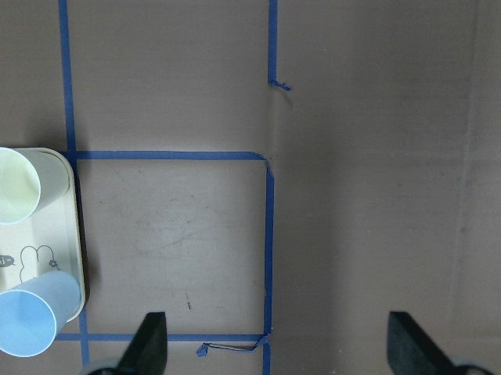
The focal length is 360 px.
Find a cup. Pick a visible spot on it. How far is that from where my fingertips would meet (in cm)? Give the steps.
Where the fingertips would meet: at (280, 318), depth ≈ 16.0 cm
Cup: at (37, 308), depth ≈ 44.8 cm
Forward = object depth − fingertip depth = 44.8 − 16.0 = 28.8 cm
Right of the fingertips ≈ -27.9 cm
Down from the fingertips ≈ 9.1 cm
Total distance = √(forward² + right² + down²) = √(28.8² + (-27.9)² + 9.1²) = 41.1 cm
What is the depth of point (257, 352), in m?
0.483
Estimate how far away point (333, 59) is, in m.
0.425
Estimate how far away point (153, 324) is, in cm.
13.1
